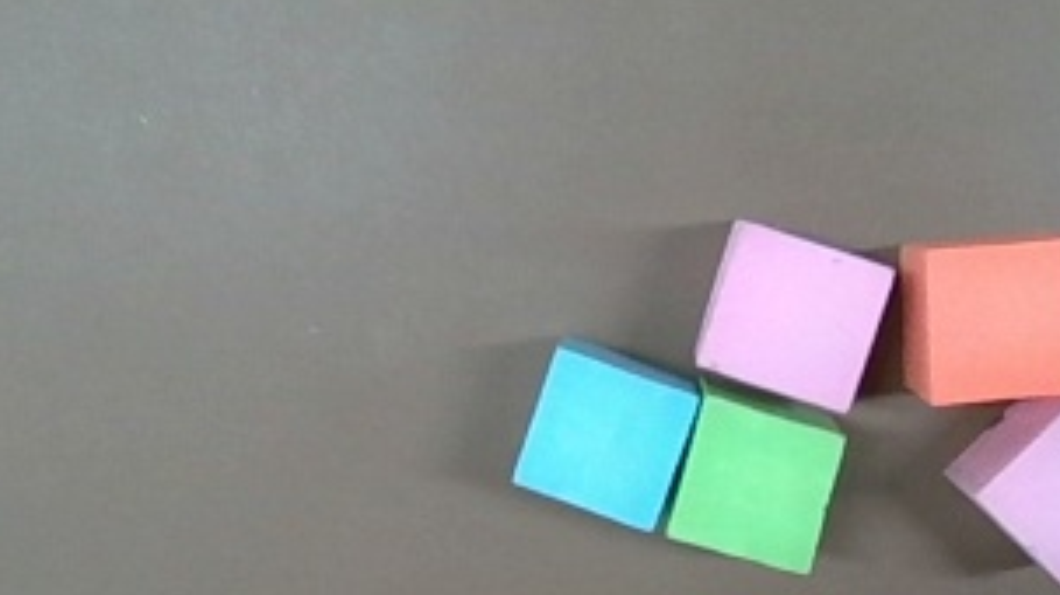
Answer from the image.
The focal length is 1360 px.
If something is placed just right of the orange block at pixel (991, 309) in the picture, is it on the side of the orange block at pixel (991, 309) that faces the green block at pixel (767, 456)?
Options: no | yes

no

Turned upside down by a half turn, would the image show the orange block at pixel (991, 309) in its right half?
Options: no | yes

no

